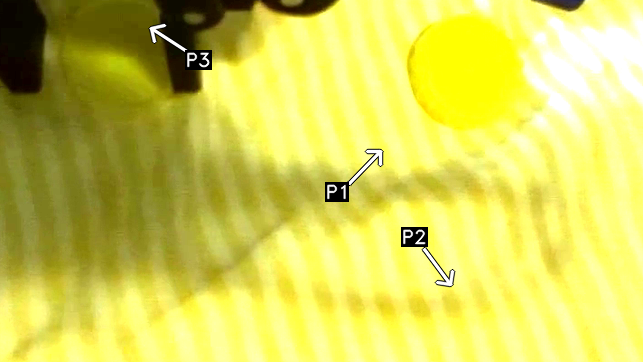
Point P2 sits 7.2 in from the camera.
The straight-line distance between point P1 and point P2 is 1.5 in.
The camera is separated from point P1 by 7.2 in.
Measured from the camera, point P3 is 6.4 in away.
